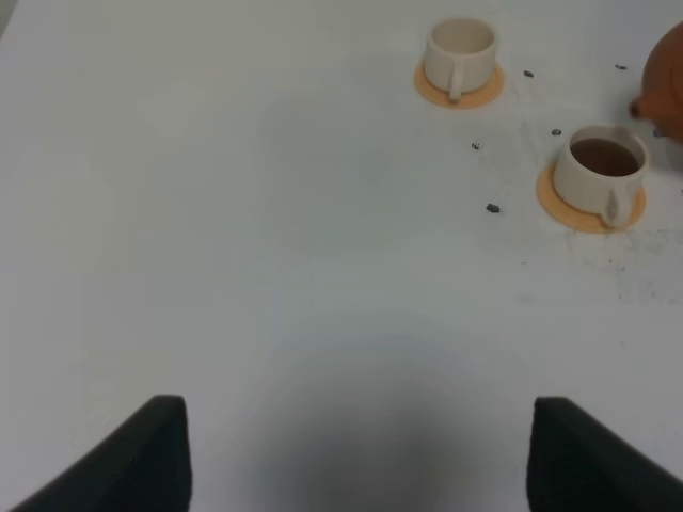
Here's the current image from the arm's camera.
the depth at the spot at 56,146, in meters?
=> 0.483 m.
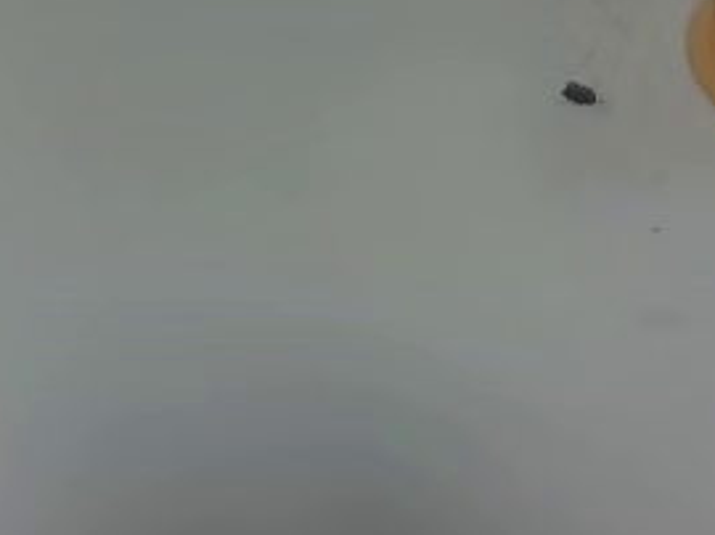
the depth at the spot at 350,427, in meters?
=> 0.389 m.
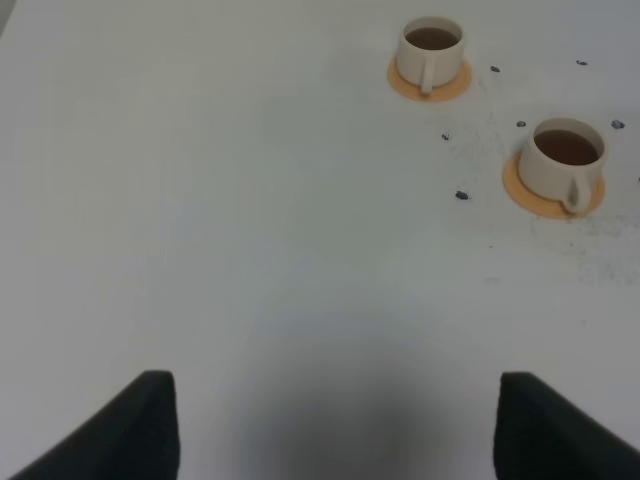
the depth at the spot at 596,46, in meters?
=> 0.547 m.
